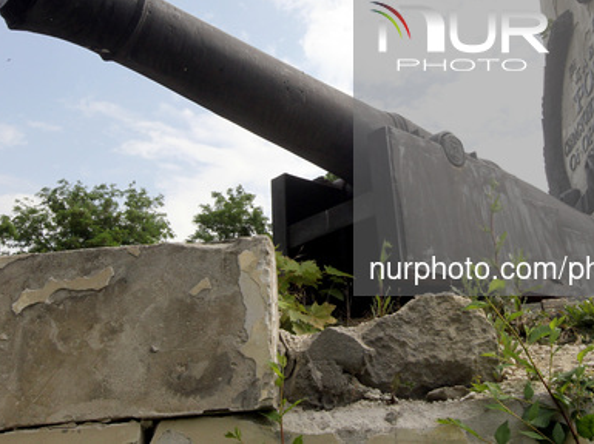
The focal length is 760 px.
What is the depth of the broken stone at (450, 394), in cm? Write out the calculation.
Opposite edges: (425, 396), (469, 390)
True span: about 11.6 cm
Apparent span = sqrt((469 - 425)^2 + (396 - 390)^2) = 44 px
Distance = focal length * true span / apparent span = 760 * 11.6 / 44 = 200.4 cm
